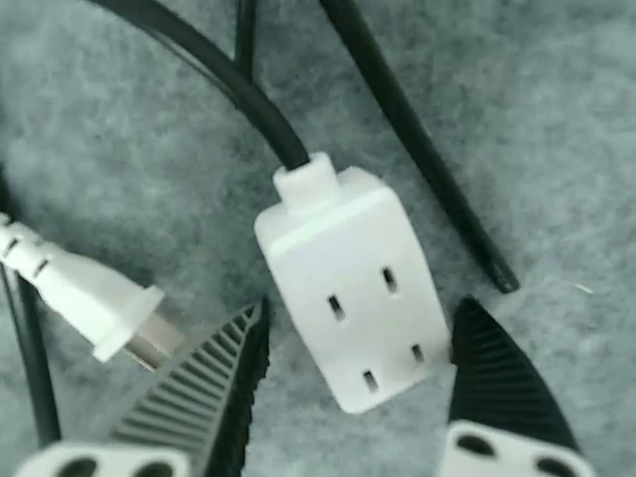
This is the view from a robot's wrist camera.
Question: What's the depth to the white outlet socket located at (x=348, y=283)? In mm, please. Answer in JSON.
Answer: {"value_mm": 95}

Question: What's the depth to the spot at pixel (x=224, y=190)? In mm, please. Answer in JSON.
Answer: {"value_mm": 117}

Question: What's the depth to the spot at pixel (x=197, y=165)? In mm, please. Answer in JSON.
Answer: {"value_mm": 115}

Question: What's the depth to the spot at pixel (x=328, y=365)? In mm, please. Answer in JSON.
Answer: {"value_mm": 102}

Question: What's the depth to the spot at pixel (x=163, y=236)? In mm, please. Answer in JSON.
Answer: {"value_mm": 124}

Question: What's the depth to the spot at pixel (x=494, y=263)? In mm, please. Answer in JSON.
Answer: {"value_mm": 121}

Question: Which is at less depth: the spot at pixel (x=15, y=257) or the spot at pixel (x=517, y=301)? Answer in JSON.
Answer: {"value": "spot at pixel (x=15, y=257)"}

